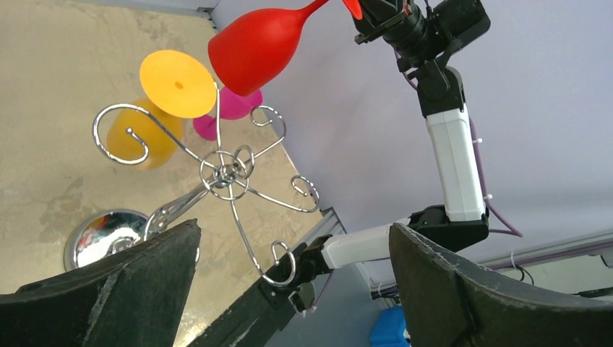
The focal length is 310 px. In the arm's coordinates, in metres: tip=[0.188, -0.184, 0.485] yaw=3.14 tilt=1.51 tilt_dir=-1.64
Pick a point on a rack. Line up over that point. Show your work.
Rack: at (230, 173)
Going straight down, the gripper lands at: (57, 341)
Offset right in the picture ~ 0.033 m
Offset up in the picture ~ 0.122 m
Picture right, in the arm's axes = (cos(yaw), sin(yaw)) = (cos(3.14), sin(3.14)) = (-1.000, 0.002)
Picture up, in the arm's axes = (-sin(yaw), cos(yaw)) = (-0.002, -1.000)
Move = offset right * picture right + offset up * picture up = 0.033 * (-1.000, 0.002) + 0.122 * (-0.002, -1.000) = (-0.033, -0.122) m
Target = tip + move = (0.188, -0.184) + (-0.033, -0.122) = (0.155, -0.306) m
Distance to move = sqrt((-0.033)**2 + (-0.122)**2) = 0.126 m
Lined up before the move (within 0.02 m)? 0.126 >= 0.02, so no
